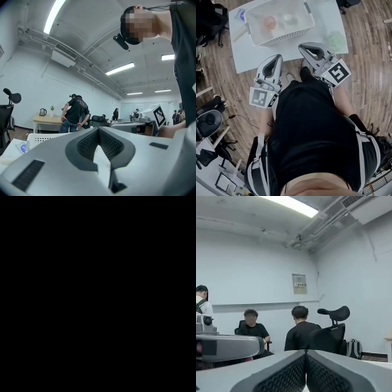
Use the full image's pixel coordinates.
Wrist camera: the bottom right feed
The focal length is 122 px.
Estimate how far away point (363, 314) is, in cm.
265.9
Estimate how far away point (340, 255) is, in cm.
319.4
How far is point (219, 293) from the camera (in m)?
2.12
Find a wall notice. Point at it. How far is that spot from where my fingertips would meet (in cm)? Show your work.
Where the fingertips would meet: pixel (299, 348), depth ≈ 10.7 cm
Wall notice: pixel (298, 284), depth ≈ 337.4 cm
Ahead = object depth - fingertip depth = 337.4 - 10.7 = 326.7 cm
Right of the fingertips ≈ -24.8 cm
Down from the fingertips ≈ -22.8 cm
Total distance = √(ahead² + right² + down²) = √(326.7² + (-24.8)² + (-22.8)²) = 328.4 cm
